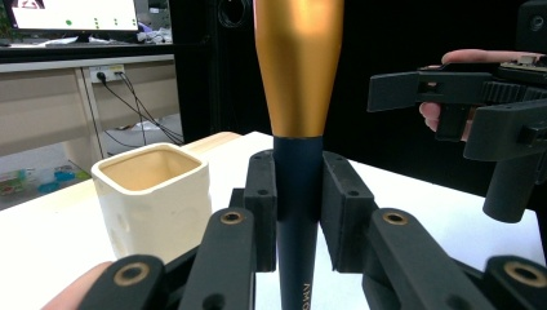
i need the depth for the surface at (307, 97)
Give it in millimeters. Around 73 mm.
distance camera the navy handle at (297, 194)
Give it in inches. Close to 3.3 in.
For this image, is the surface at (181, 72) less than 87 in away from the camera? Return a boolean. true
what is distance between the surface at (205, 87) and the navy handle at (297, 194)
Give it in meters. I get 1.350 m.
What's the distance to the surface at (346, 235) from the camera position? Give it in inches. About 2.7 in.
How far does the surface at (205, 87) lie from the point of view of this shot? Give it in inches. Roughly 53.1 in.
